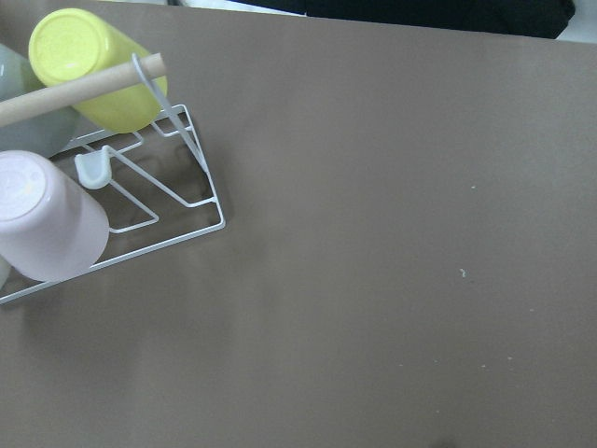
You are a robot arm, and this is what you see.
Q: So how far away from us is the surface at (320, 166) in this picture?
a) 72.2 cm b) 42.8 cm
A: b
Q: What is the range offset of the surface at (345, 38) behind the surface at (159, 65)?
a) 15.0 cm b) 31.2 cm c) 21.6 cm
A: c
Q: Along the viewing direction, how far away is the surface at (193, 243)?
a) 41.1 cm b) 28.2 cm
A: a
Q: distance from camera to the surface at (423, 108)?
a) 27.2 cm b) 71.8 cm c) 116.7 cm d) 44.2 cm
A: d
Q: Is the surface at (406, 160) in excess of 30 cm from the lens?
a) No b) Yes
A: b
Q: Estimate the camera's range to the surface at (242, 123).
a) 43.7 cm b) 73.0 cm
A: a
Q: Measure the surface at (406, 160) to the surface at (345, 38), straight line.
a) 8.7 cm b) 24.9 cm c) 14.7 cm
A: c
